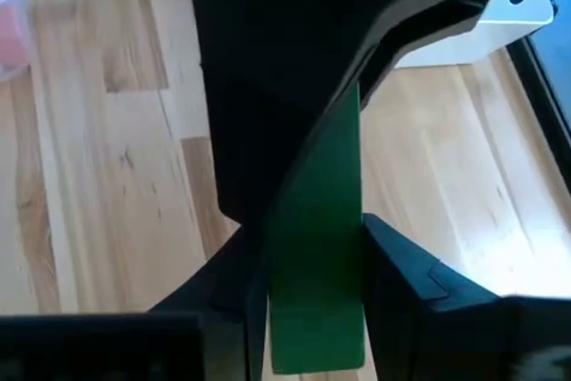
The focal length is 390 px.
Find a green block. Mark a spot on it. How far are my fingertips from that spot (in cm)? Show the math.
Where the fingertips would meet: at (310, 231), depth ~ 10.9 cm
Green block: at (314, 225), depth ~ 9.6 cm
Ahead = object depth - fingertip depth = 9.6 - 10.9 = -1.3 cm
Right of the fingertips ~ 0.0 cm
Down from the fingertips ~ -0.4 cm
Distance = sqrt(ahead**2 + right**2 + down**2) = sqrt((-1.3)**2 + 0.0**2 + (-0.4)**2) = 1.4 cm
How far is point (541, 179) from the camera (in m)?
0.42
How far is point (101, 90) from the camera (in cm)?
27.0
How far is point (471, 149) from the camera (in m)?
0.39
